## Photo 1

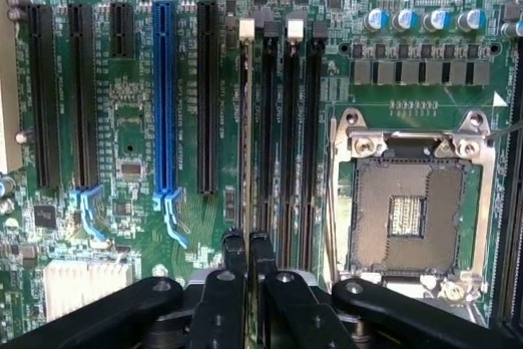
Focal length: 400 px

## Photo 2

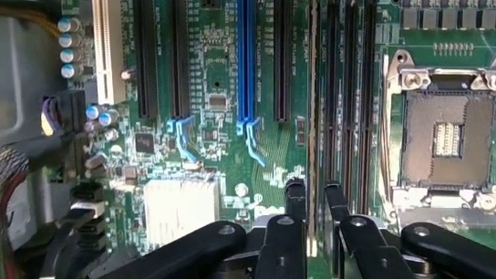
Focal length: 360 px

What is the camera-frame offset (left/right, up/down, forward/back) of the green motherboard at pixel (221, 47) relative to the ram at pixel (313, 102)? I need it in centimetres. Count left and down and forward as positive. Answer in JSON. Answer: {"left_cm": 5.4, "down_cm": -3.2, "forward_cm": 0.5}
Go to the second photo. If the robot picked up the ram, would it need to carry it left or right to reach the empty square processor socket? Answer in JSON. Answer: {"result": "right"}
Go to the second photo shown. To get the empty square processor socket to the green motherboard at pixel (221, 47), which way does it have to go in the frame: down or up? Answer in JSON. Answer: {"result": "up"}
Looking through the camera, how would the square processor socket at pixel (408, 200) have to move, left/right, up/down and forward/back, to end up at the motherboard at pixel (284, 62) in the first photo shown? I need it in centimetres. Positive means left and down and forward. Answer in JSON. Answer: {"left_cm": 6.0, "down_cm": -6.4, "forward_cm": -0.5}
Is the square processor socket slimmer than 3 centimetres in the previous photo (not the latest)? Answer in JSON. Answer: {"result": false}
